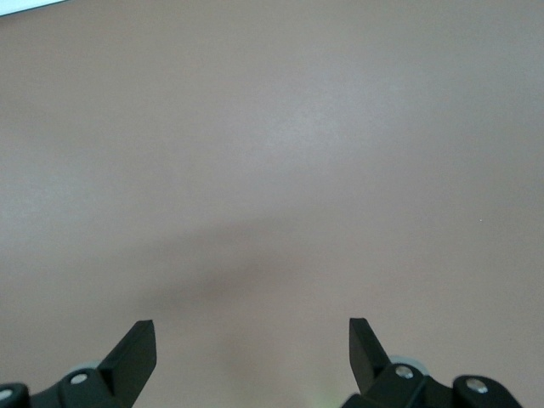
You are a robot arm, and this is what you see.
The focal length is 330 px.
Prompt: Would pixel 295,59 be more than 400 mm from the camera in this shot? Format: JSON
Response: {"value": true}

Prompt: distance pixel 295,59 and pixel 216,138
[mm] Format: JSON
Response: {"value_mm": 211}

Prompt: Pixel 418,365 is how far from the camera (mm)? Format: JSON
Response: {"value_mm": 673}

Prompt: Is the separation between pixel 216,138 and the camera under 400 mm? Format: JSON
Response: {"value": false}

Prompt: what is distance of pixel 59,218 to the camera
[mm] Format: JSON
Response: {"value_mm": 650}

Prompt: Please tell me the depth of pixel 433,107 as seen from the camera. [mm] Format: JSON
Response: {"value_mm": 623}

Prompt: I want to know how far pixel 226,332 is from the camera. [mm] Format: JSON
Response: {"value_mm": 670}

